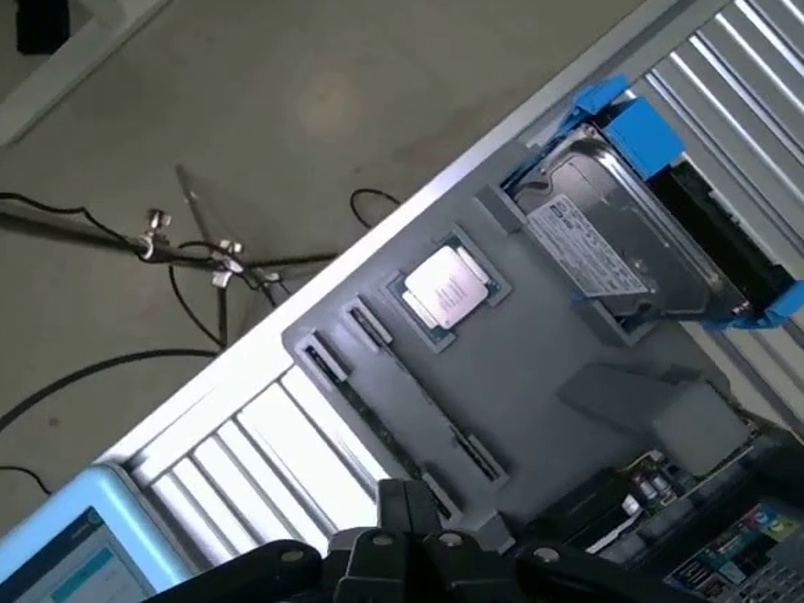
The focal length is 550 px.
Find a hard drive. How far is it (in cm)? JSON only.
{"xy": [610, 246], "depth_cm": 25.6}
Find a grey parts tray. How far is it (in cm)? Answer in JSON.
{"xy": [580, 361], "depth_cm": 35.2}
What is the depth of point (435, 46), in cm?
124.2
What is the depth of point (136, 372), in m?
1.225
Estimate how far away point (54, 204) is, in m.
1.262
